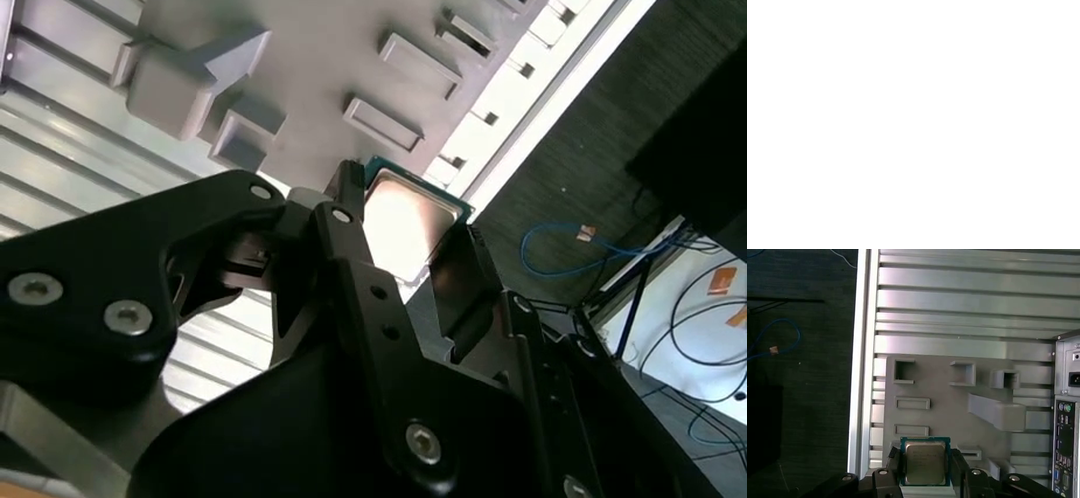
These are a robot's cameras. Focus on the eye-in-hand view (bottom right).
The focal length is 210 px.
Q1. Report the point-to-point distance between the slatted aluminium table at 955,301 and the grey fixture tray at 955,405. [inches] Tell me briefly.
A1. About 7.1 inches.

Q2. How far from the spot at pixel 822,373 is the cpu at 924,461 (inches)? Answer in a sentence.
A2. It's about 46.9 inches.

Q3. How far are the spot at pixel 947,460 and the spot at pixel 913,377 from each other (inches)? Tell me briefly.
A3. approx 8.4 inches

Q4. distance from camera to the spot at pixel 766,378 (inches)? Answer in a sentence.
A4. It's roughly 47.0 inches from the lens.

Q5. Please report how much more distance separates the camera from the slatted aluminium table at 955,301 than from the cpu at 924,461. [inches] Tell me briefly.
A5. 8.4 inches, approximately.

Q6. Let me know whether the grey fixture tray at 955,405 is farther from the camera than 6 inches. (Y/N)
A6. Y.

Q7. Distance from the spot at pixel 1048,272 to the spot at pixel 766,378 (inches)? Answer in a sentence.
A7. The distance is about 55.0 inches.

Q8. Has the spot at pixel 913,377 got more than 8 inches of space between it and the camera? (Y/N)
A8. Y.

